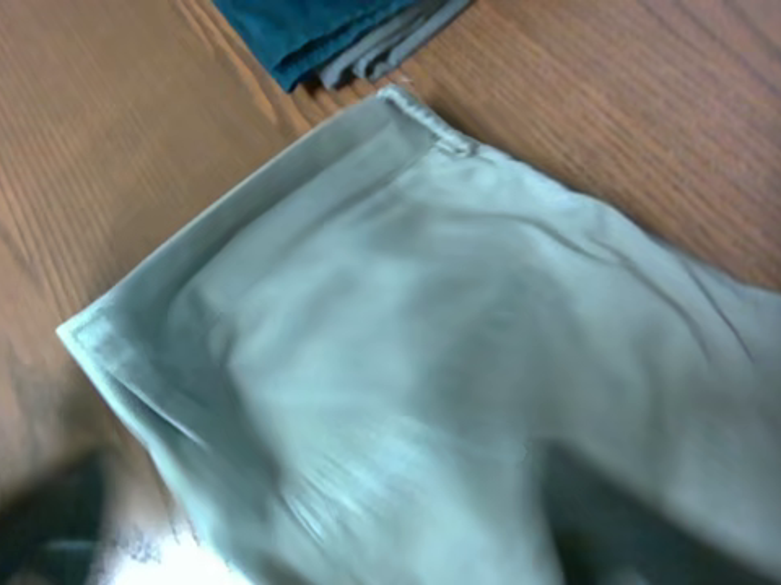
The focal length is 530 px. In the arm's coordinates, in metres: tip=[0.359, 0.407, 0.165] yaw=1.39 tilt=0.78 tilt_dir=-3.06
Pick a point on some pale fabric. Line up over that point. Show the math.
Pale fabric: at (409, 314)
Spot straight below the gripper: (407, 471)
Offset right in the picture ≈ 0.005 m
Offset up in the picture ≈ 0.075 m
Picture right, in the arm's axes = (cos(yaw), sin(yaw)) = (cos(1.39), sin(1.39)) = (0.180, 0.984)
Picture up, in the arm's axes = (-sin(yaw), cos(yaw)) = (-0.984, 0.180)
Move = offset right × picture right + offset up × picture up = 0.005 × (0.180, 0.984) + 0.075 × (-0.984, 0.180) = (-0.073, 0.018) m
New position = tip + move = (0.359, 0.407) + (-0.073, 0.018) = (0.286, 0.425) m
Length of the move = √((-0.073)² + 0.018²) = 0.075 m
Lined up before the move (within 0.02 m)? 0.075 ≥ 0.02, so no
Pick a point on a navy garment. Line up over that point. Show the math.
Navy garment: at (296, 31)
Spot straight below the gripper: (407, 471)
Offset right in the picture ≈ -0.049 m
Offset up in the picture ≈ 0.240 m
Picture right, in the arm's axes = (cos(yaw), sin(yaw)) = (cos(1.39), sin(1.39)) = (0.180, 0.984)
Picture up, in the arm's axes = (-sin(yaw), cos(yaw)) = (-0.984, 0.180)
Move = offset right × picture right + offset up × picture up = -0.049 × (0.180, 0.984) + 0.240 × (-0.984, 0.180) = (-0.245, -0.005) m
New position = tip + move = (0.359, 0.407) + (-0.245, -0.005) = (0.114, 0.402) m
Length of the move = √((-0.245)² + (-0.005)²) = 0.245 m
Lined up before the move (within 0.02 m)? 0.245 ≥ 0.02, so no
